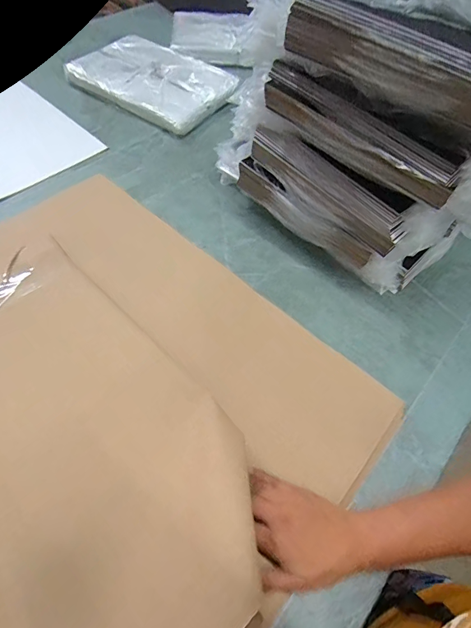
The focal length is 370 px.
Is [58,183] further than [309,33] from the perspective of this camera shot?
Yes

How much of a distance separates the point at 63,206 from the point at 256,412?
42.8 centimetres

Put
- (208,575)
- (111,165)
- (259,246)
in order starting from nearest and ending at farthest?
(208,575), (259,246), (111,165)

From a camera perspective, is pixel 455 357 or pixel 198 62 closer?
pixel 455 357

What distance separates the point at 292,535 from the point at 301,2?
0.514 m

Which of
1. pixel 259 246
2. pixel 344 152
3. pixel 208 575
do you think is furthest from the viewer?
pixel 259 246

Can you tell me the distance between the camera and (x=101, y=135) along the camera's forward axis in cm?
73.2

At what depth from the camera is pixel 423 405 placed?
1.557 feet

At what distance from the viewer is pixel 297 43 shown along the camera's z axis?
386mm

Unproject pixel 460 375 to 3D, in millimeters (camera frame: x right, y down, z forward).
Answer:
(309, 85, 508)

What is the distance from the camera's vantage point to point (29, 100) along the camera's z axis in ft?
2.569

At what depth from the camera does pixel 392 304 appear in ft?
1.843

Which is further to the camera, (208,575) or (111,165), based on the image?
(111,165)

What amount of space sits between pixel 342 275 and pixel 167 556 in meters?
0.437

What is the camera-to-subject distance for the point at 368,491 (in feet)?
1.402

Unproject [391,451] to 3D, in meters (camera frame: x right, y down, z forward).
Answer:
(0.187, 0.165, 0.445)

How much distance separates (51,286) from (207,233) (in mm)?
255

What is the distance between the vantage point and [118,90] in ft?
2.565

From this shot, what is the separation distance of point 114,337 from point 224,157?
0.402 m

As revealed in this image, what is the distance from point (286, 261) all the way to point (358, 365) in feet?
0.658

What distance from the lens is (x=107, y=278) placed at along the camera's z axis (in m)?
0.505

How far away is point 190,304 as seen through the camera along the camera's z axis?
0.502 meters

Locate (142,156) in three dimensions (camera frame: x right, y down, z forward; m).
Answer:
(-0.179, -0.303, 0.714)
